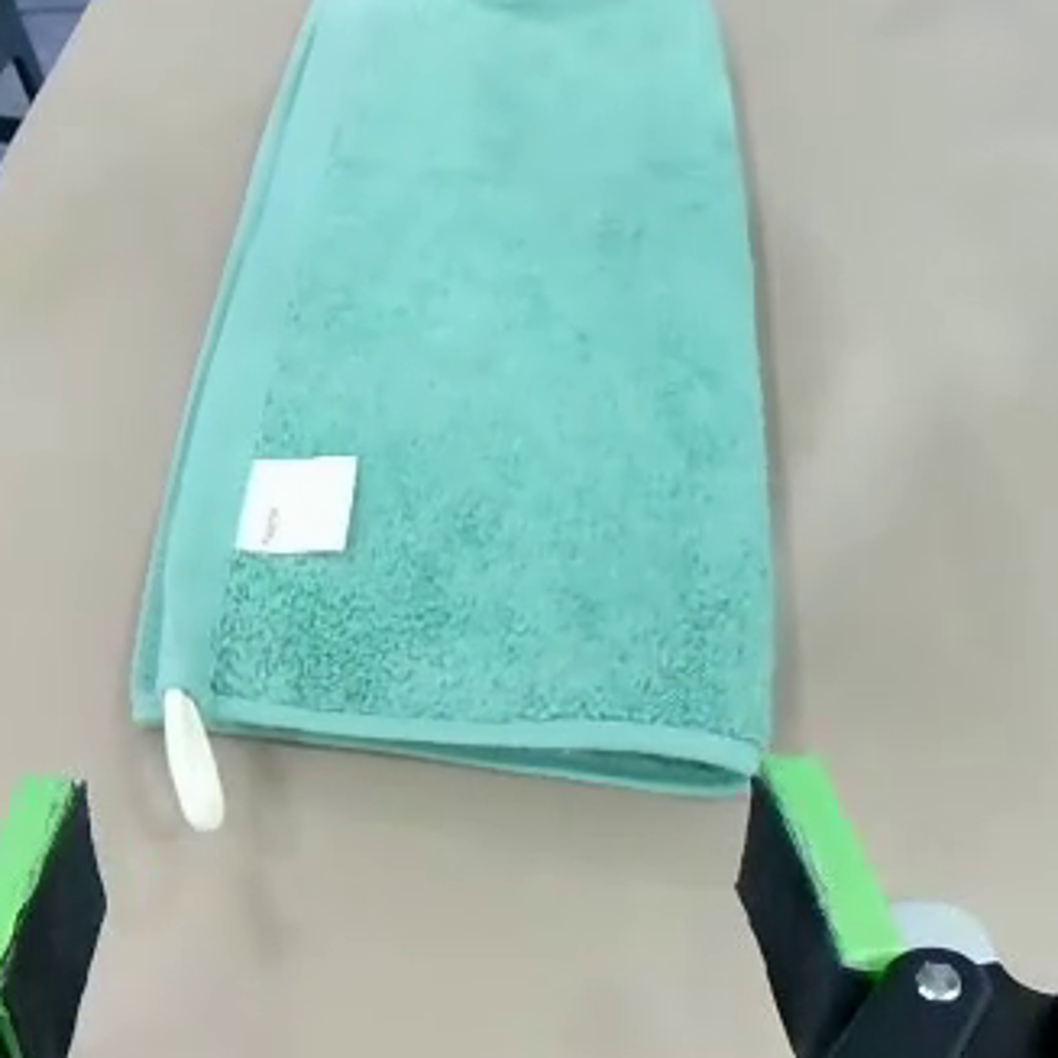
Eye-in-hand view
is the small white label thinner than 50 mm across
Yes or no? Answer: yes
